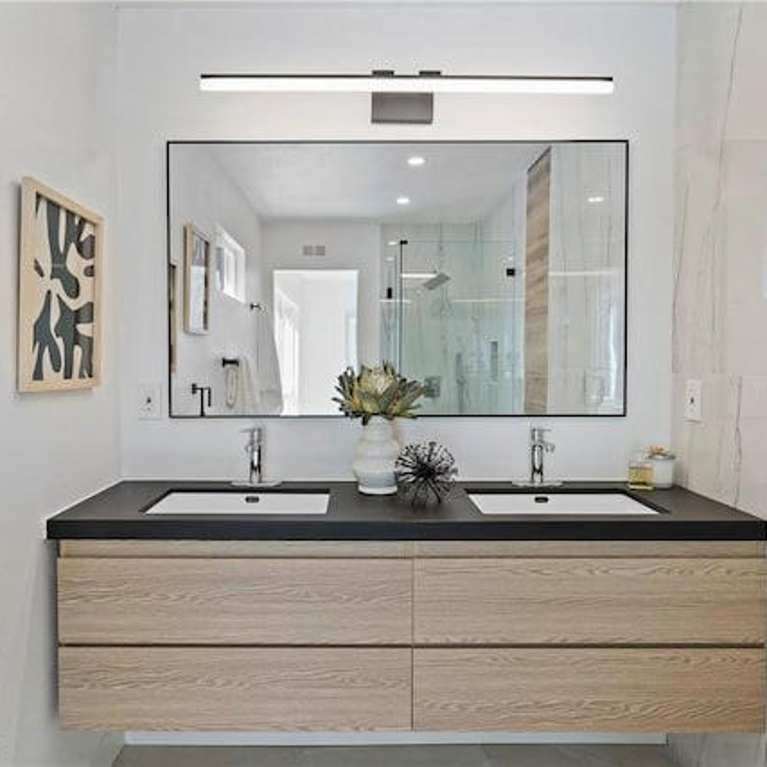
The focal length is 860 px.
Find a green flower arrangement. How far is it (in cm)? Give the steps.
Location: (378, 394)
Opposite edges: (336, 390), (423, 396)
Size in pixels = sqrt((423 - 336)^2 + (396 - 390)^2) = 87 px
True size ≈ 21.7 cm
Distance from the camera = focal length * true size / size in pixels = 860 * 21.7 / 87 = 214.5 cm
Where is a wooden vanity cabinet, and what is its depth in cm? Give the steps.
Location: (414, 638)
Opposite edges: (63, 633), (764, 638)
Size in pixels = sqrt((764 - 63)^2 + (638 - 633)^2) = 701 px
True size ≈ 150.1 cm
Distance from the camera = focal length * true size / size in pixels = 860 * 150.1 / 701 = 184.1 cm
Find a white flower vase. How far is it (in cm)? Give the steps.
Location: (376, 458)
Opposite edges: (376, 494), (378, 417)
Size in pixels = sqrt((378 - 376)^2 + (494 - 417)^2) = 77 px
True size ≈ 19.3 cm
Distance from the camera = focal length * true size / size in pixels = 860 * 19.3 / 77 = 215.6 cm
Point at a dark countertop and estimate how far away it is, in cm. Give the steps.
Location: (408, 523)
Opposite edges: (52, 518), (764, 523)
Size in pixels = sqrt((764 - 52)^2 + (523 - 518)^2) = 712 px
True size ≈ 152.8 cm
Distance from the camera = focal length * true size / size in pixels = 860 * 152.8 / 712 = 184.6 cm
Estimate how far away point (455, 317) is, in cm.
232.8
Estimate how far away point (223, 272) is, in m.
2.341
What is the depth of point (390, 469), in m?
2.157
